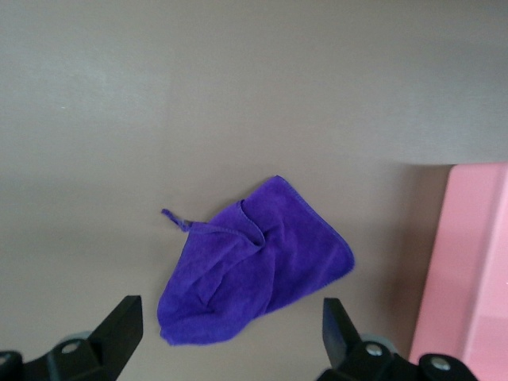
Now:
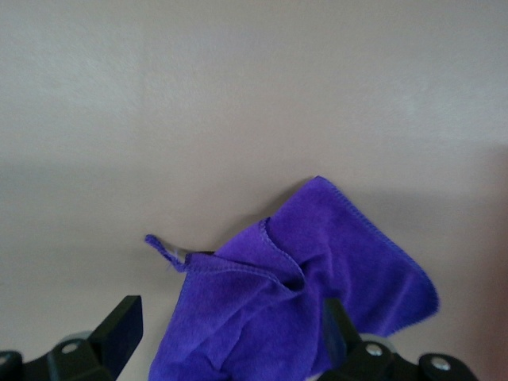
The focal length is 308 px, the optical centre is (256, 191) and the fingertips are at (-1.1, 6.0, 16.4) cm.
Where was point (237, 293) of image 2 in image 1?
[221, 246]
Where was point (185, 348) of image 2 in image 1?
[185, 283]
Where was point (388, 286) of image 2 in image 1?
[322, 252]
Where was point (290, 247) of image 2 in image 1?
[256, 219]
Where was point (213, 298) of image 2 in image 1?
[205, 251]
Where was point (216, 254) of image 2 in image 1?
[209, 223]
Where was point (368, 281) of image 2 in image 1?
[309, 248]
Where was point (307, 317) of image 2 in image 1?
[266, 268]
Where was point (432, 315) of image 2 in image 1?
[350, 272]
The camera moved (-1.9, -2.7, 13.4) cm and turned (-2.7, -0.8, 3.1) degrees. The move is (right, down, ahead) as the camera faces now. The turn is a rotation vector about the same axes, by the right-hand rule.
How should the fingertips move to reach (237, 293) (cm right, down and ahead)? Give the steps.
Match in image 1: (221, 246)
Lens distortion: small
Corrected for the turn = (221, 246) rotated by (2.7, 0.8, -3.1) degrees = (228, 233)
Disparity in y = 233 - 293 = -60 px
Pixels from centre = 233 - 191 = 42 px
Depth = (focal length · move down - pixels from centre · move ahead) / disparity = (308 · (-2.7) - 42 · 13.4) / (-60) = (-831.6 - 562.8) / (-60) = -1394.4 / (-60) = 23.2 cm
Right of the camera = (x - centre x) · depth / focal length = (237 - 256) · 23.2 / 308 = -1.4 cm
Down from the camera = (y - centre y) · depth / focal length = (293 - 191) · 23.2 / 308 = 7.7 cm
From the fingertips = (right, down, depth) - fingertips = (-1.4, 7.7, 23.2) - (-1.1, 6.0, 16.4) = (-0.3, 1.7, 6.8) cm
If I closed now, would that point be between the fingertips? no
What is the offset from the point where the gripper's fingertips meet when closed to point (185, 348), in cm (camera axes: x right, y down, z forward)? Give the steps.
Match in image 1: (185, 283)
Lens distortion: small
Corrected for the turn = (185, 283) rotated by (2.7, 0.8, -3.1) degrees = (195, 271)
Disparity in y = 271 - 348 = -77 px
Pixels from centre = 271 - 191 = 80 px
Depth = (focal length · move down - pixels from centre · move ahead) / disparity = (308 · (-2.7) - 80 · 13.4) / (-77) = (-831.6 - 1072) / (-77) = -1903.6 / (-77) = 24.7 cm
Right of the camera = (x - centre x) · depth / focal length = (185 - 256) · 24.7 / 308 = -5.7 cm
Down from the camera = (y - centre y) · depth / focal length = (348 - 191) · 24.7 / 308 = 12.6 cm
From the fingertips = (right, down, depth) - fingertips = (-5.7, 12.6, 24.7) - (-1.1, 6.0, 16.4) = (-4.6, 6.6, 8.3) cm
If I closed now, would that point be between the fingertips? no
